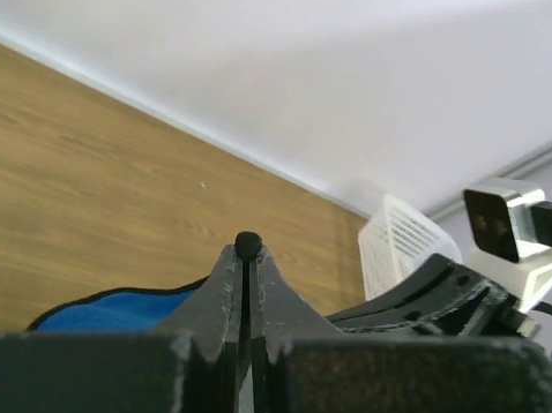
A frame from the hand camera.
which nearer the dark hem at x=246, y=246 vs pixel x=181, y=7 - The dark hem at x=246, y=246.
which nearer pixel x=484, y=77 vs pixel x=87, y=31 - Pixel x=87, y=31.
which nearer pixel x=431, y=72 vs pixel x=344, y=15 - Pixel x=344, y=15.
